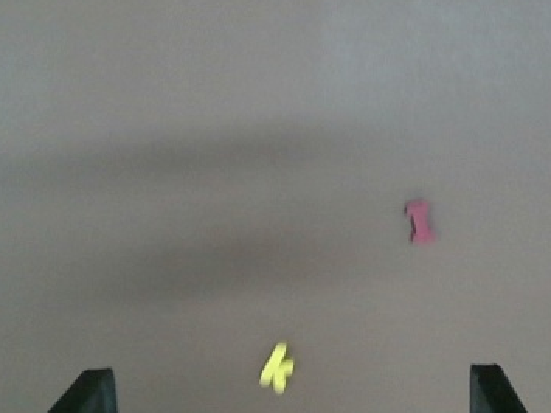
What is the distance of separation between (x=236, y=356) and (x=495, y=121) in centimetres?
27.6

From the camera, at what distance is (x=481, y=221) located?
0.458 meters

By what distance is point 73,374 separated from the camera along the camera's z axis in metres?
0.513

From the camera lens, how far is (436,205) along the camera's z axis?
46.0 cm

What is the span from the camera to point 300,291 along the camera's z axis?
48.4cm

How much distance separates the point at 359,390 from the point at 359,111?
225 mm

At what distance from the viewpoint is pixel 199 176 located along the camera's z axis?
0.473m

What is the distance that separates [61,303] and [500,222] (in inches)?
13.90

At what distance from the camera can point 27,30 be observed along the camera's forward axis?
462 millimetres

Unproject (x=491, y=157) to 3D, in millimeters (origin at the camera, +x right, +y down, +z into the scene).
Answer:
(166, -37, 448)

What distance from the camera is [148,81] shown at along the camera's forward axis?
1.515 feet

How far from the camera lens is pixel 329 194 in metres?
0.466

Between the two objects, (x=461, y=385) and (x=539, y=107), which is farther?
(x=461, y=385)

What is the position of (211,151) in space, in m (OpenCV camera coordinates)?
(-0.048, -0.043, 0.468)

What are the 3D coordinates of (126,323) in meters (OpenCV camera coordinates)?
(-0.117, 0.092, 0.501)

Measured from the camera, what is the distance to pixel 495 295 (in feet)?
1.539

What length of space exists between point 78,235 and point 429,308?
28.2 centimetres

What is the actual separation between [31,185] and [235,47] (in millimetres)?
192

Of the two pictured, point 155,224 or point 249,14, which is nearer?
point 249,14

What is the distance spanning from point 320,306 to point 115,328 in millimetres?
164

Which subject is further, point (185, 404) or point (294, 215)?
point (185, 404)

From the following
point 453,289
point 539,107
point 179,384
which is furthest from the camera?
point 179,384

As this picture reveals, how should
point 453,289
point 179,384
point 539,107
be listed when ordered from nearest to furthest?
point 539,107, point 453,289, point 179,384
